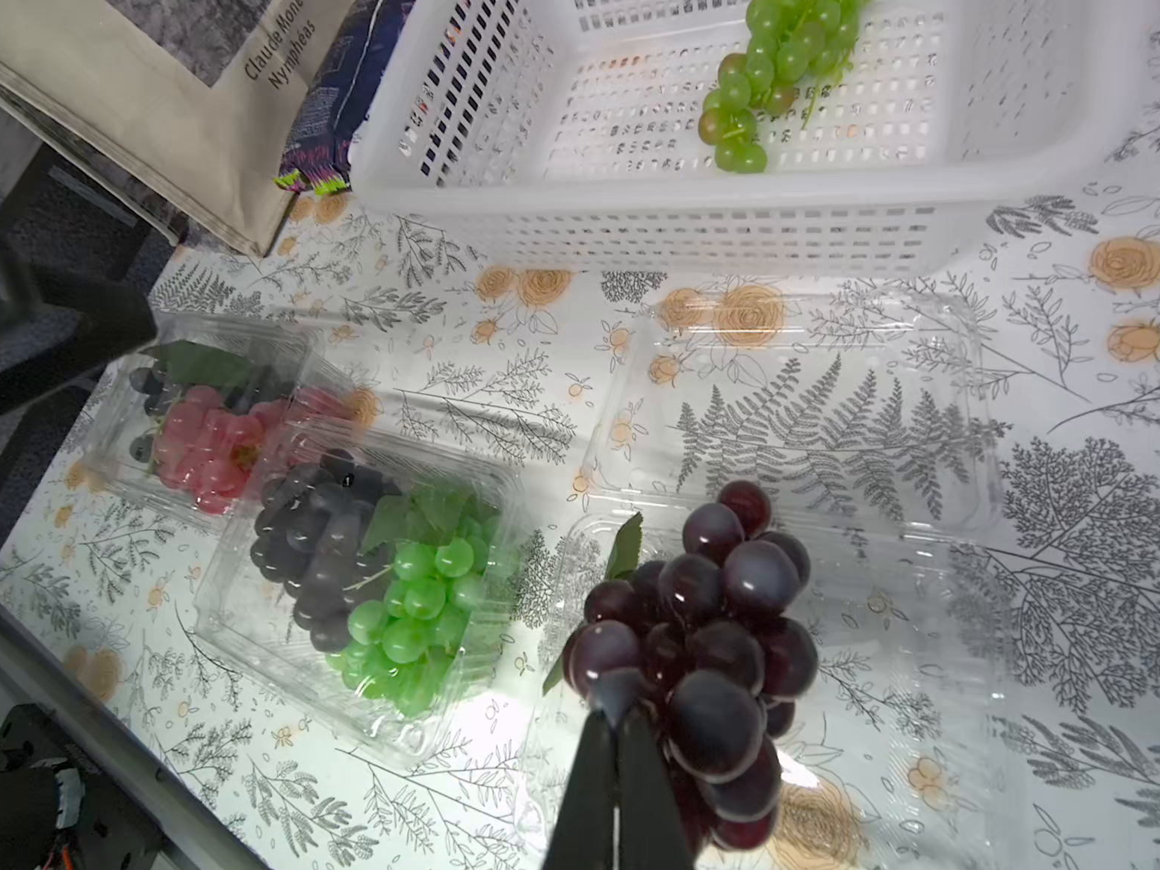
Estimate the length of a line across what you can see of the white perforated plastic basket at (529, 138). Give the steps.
Physical span: about 33.8 cm
Opposite edges: (359, 137), (1117, 137)
Span in the image = 1117 - 359 = 758 px
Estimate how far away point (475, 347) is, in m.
0.356
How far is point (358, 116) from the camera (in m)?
0.420
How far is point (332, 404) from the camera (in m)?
0.354
